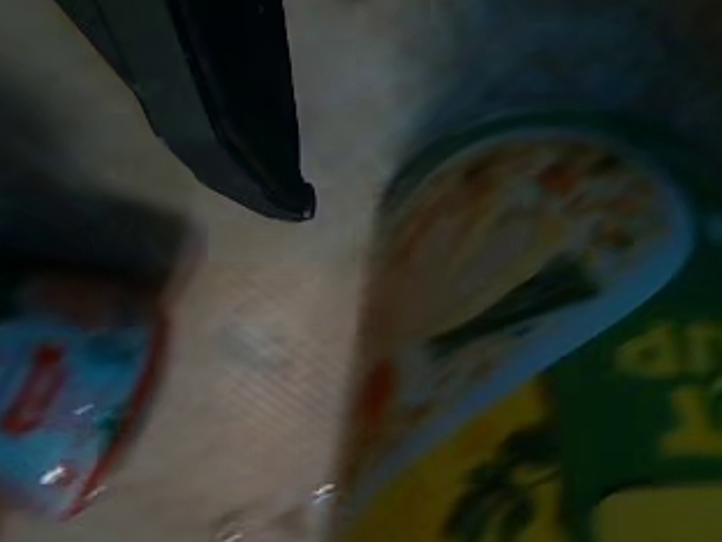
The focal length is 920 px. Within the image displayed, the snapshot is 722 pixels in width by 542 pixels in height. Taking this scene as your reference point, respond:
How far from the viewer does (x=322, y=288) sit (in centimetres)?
18.4

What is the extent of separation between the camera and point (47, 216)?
0.173 meters

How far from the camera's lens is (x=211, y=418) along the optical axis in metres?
0.219

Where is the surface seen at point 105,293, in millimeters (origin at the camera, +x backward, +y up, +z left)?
(-169, -4, 44)

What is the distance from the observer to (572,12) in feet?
0.443

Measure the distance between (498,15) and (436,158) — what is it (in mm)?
27

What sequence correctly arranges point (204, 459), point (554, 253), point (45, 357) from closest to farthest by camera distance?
point (554, 253)
point (45, 357)
point (204, 459)

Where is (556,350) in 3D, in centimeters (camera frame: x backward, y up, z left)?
(-10.0, -0.9, -2.2)

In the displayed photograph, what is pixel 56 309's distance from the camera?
0.536 feet

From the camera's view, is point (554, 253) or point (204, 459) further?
point (204, 459)

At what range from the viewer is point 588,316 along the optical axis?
0.104 m

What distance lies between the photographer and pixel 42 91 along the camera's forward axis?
15.1cm

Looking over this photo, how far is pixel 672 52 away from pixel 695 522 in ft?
0.278

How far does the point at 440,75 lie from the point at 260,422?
0.106 metres

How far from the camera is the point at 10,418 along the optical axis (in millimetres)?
158

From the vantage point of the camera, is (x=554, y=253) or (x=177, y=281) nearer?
(x=554, y=253)

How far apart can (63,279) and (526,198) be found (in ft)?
0.282

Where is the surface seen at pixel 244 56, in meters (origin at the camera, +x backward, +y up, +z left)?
(-0.095, 0.021, 0.011)

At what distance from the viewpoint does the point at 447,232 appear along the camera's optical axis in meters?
0.135

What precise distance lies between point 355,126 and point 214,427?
9.7 cm

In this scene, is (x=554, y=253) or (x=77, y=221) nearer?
(x=554, y=253)

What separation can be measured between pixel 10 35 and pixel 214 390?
92mm

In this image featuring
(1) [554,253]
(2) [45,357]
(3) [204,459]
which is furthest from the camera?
(3) [204,459]
